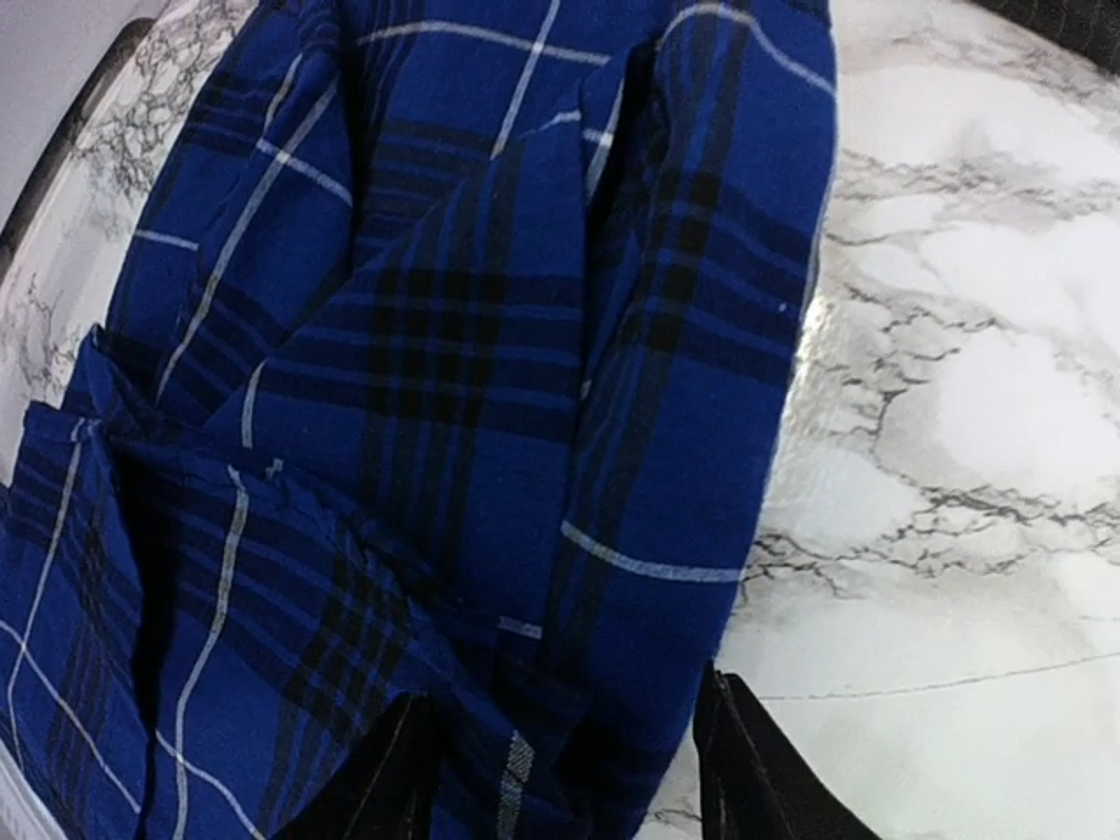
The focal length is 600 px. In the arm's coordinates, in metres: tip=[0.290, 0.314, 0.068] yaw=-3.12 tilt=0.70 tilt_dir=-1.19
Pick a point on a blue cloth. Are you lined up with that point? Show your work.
Blue cloth: pixel (417, 415)
Going straight down, the gripper lands at: (585, 686)
Error right in the picture: about -0.045 m
Error up in the picture: about 0.063 m
Picture right, in the arm's axes = (cos(yaw), sin(yaw)) = (cos(-3.12), sin(-3.12)) = (-1.000, -0.022)
Picture up, in the arm's axes = (-sin(yaw), cos(yaw)) = (0.022, -1.000)
Move = error right * picture right + error up * picture up = -0.045 * (-1.000, -0.022) + 0.063 * (0.022, -1.000) = (0.046, -0.062) m
New position = tip + move = (0.290, 0.314) + (0.046, -0.062) = (0.336, 0.252) m
Distance to move = sqrt(0.046^2 + (-0.062)^2) = 0.077 m
Lined up (within 0.02 m)? 0.077 >= 0.02, so no
